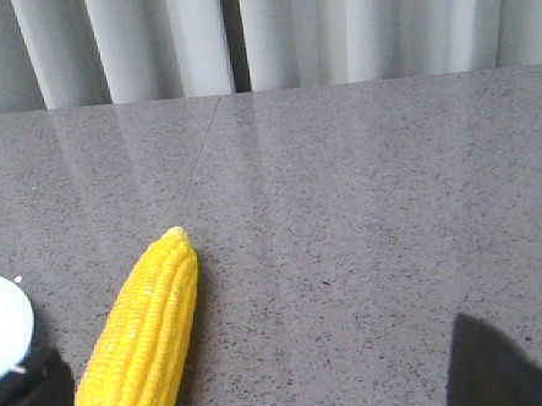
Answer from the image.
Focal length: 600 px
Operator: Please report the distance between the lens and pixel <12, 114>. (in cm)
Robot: About 75.0 centimetres from the camera.
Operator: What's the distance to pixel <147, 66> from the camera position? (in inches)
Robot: 29.1 inches or so.
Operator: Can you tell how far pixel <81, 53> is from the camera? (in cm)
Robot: It's roughly 74.0 centimetres from the lens.
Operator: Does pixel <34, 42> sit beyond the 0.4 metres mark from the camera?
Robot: Yes
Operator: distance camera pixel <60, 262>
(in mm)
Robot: Approximately 464 millimetres.
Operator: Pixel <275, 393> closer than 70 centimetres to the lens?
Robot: Yes
